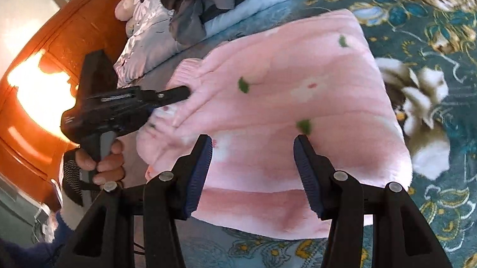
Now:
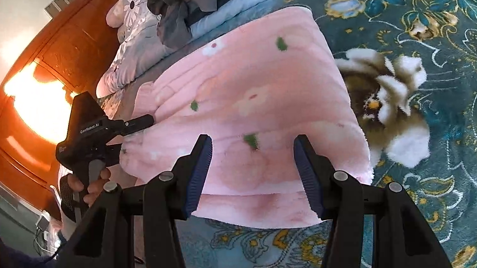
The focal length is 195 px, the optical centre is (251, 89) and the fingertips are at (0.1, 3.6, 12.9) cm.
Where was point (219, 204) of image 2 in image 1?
[243, 214]
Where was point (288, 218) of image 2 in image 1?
[314, 229]
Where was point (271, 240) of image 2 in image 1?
[294, 250]
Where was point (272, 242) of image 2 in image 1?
[295, 252]
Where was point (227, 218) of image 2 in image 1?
[248, 228]
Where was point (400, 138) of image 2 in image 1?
[424, 150]
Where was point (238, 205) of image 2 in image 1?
[262, 215]
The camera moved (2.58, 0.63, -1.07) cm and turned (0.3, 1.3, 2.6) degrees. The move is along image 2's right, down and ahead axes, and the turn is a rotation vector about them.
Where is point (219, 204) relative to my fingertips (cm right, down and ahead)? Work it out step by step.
Match in image 1: (243, 214)
Lens distortion: too large to triangulate
Estimated depth ≈ 15.2 cm
Right of the camera ≈ -2.9 cm
Down from the camera ≈ 10.5 cm
Offset = (right, down, depth) - fingertips = (-2.9, 10.5, 15.2) - (0.1, 3.6, 12.9) = (-3.0, 6.9, 2.3) cm
Would closing now pinch that exact spot? no
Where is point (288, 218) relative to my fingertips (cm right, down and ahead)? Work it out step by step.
Match in image 1: (314, 229)
Lens distortion: too large to triangulate
Estimated depth ≈ 12.5 cm
Right of the camera ≈ 2.8 cm
Down from the camera ≈ 10.1 cm
Offset = (right, down, depth) - fingertips = (2.8, 10.1, 12.5) - (0.1, 3.6, 12.9) = (2.7, 6.5, -0.4) cm
Would closing now pinch that exact spot? no
